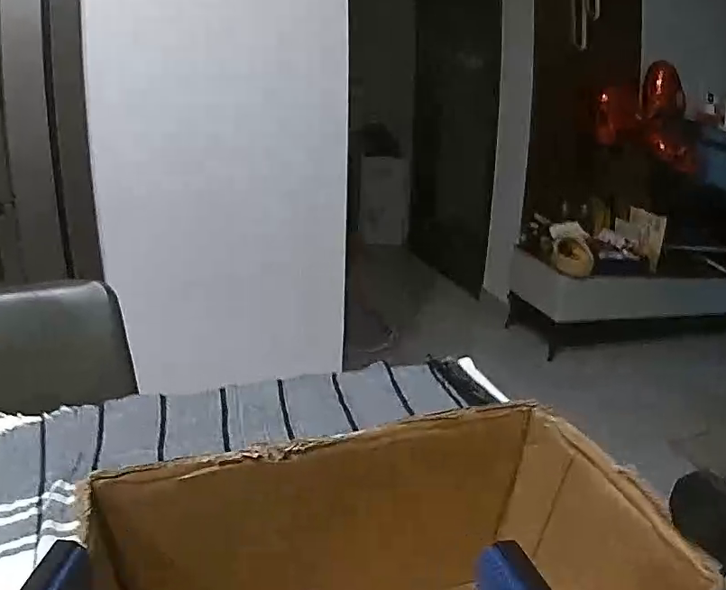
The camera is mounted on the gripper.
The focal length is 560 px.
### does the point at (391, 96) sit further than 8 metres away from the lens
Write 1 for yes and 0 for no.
0

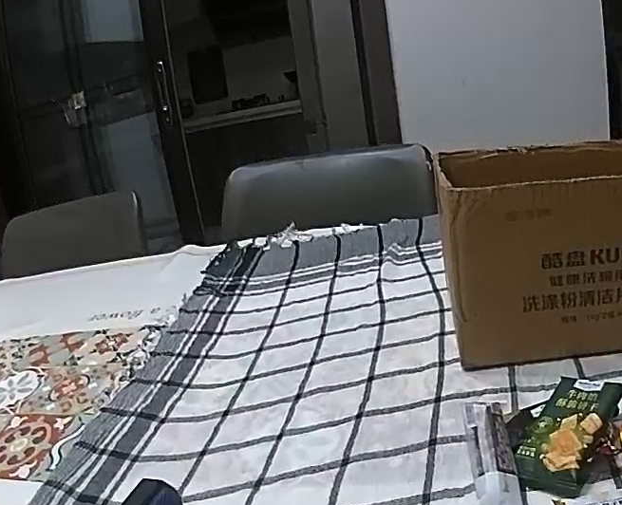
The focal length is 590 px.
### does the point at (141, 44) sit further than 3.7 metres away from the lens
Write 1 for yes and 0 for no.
0

